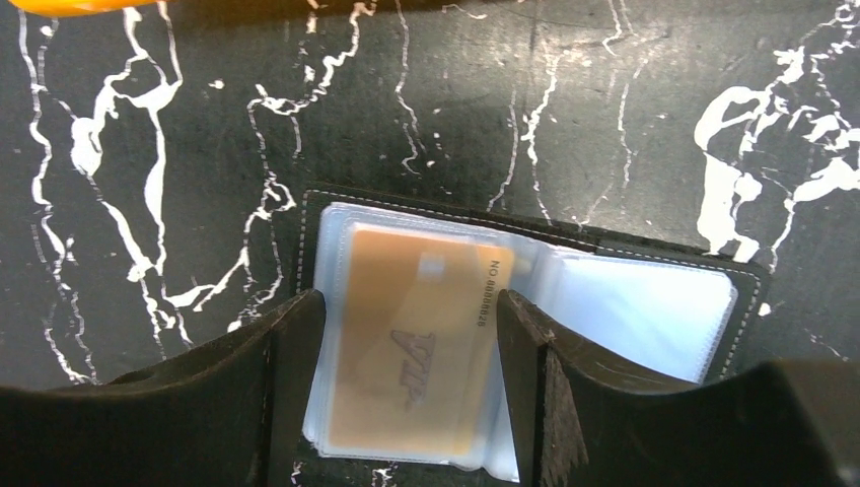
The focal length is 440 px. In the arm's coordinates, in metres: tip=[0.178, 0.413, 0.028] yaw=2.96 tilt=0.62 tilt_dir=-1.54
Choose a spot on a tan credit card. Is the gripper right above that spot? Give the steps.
Tan credit card: pixel (425, 281)
Spot straight below the gripper: (408, 298)
Error right in the image ≈ 0.006 m
Error up in the image ≈ 0.006 m
Image right, in the arm's axes = (cos(yaw), sin(yaw)) = (cos(2.96), sin(2.96)) = (-0.984, 0.181)
Image up, in the arm's axes = (-sin(yaw), cos(yaw)) = (-0.181, -0.984)
Move = error right * image right + error up * image up = 0.006 * (-0.984, 0.181) + 0.006 * (-0.181, -0.984) = (-0.007, -0.005) m
Goal = tip + move = (0.178, 0.413) + (-0.007, -0.005) = (0.171, 0.408) m
Length of the move = sqrt((-0.007)^2 + (-0.005)^2) = 0.009 m
Lined up (within 0.02 m)? 0.009 < 0.02, so yes
